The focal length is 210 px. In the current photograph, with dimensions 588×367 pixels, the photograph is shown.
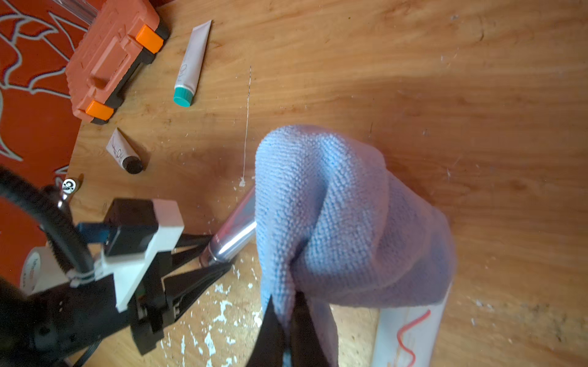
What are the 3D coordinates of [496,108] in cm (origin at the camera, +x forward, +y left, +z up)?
(18.5, -18.9, 5.9)

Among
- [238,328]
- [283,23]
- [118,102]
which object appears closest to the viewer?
[238,328]

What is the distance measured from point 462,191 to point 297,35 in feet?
0.893

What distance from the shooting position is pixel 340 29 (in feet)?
0.882

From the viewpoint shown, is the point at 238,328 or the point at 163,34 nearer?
the point at 238,328

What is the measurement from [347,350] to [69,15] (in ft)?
3.023

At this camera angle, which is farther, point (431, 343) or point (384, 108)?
point (384, 108)

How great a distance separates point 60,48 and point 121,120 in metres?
0.302

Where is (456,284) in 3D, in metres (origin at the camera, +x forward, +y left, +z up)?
(0.174, -0.143, -0.084)

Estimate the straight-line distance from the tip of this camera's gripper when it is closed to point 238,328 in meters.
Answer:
0.205

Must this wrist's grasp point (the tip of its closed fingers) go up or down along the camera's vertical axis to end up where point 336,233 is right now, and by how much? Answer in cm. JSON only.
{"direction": "up", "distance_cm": 3.2}

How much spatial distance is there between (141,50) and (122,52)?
4.2cm

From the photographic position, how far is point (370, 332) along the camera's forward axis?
0.193 meters

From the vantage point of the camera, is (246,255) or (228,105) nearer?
(246,255)

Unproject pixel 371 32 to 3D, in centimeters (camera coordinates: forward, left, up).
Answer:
(25.0, -10.1, 16.6)

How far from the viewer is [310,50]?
0.281m

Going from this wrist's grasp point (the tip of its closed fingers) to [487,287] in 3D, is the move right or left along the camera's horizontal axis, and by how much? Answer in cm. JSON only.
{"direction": "right", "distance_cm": 16.1}

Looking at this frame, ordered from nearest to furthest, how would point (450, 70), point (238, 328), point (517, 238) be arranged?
point (517, 238) < point (450, 70) < point (238, 328)

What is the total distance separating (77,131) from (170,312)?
2.098 ft

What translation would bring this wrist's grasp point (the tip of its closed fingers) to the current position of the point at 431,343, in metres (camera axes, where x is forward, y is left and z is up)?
(0.077, -0.120, -0.079)

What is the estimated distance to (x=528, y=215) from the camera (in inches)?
6.47

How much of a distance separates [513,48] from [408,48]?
8.7 centimetres

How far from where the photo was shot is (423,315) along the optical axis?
0.585 feet

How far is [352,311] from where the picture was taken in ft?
0.664

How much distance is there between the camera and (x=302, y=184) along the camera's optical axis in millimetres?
77

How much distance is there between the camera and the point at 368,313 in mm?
197

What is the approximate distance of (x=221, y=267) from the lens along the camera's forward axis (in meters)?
0.256
